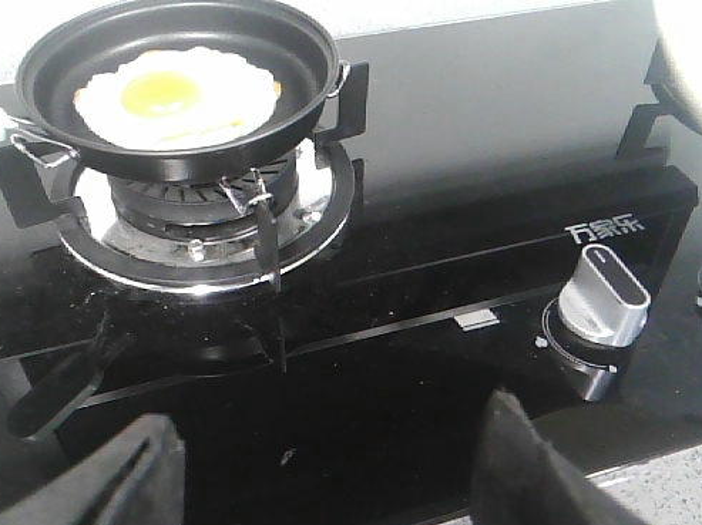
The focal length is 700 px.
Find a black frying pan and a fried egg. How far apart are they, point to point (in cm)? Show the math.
Black frying pan: at (272, 34), depth ≈ 40.9 cm
Fried egg: at (192, 98), depth ≈ 36.5 cm
Difference across the image ≈ 6.3 cm
Depth difference = 40.9 - 36.5 = 4.4 cm
Straight-line distance = √(difference across the image² + depth difference²) = √(6.3² + 4.4²) = 7.7 cm
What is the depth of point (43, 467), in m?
0.30
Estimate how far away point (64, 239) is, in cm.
38.2
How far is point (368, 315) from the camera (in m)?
0.36
